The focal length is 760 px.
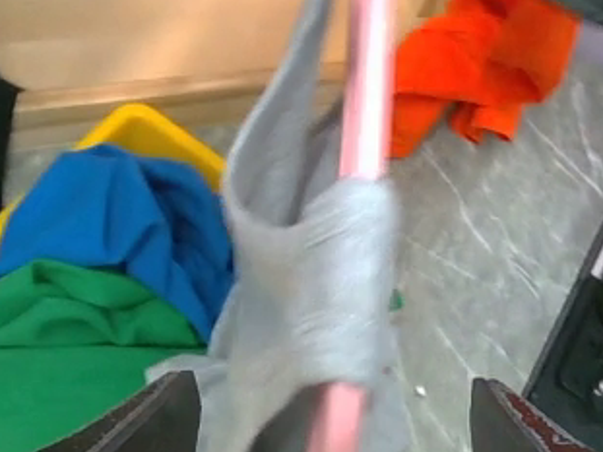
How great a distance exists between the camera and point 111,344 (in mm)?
475

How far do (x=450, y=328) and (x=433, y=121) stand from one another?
0.600ft

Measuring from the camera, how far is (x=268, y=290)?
196 millimetres

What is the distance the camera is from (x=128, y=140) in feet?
1.897

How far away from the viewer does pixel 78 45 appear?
65.6 centimetres

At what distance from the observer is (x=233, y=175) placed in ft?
0.685

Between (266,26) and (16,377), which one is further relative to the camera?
(266,26)

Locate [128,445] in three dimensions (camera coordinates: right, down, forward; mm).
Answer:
(-24, 31, 106)

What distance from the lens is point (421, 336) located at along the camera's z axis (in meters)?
0.596

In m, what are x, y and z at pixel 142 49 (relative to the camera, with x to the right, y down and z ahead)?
(-0.132, -0.147, 0.668)

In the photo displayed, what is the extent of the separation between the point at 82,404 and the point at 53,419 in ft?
0.060

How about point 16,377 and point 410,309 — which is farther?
point 410,309

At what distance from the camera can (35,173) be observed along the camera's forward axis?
59.5cm

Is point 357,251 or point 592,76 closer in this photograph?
point 357,251

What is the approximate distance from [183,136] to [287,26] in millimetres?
207

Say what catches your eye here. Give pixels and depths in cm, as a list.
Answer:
- bar [367,74]: 18.5 cm

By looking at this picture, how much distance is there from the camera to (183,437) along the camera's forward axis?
0.442ft

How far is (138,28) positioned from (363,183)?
0.556 m
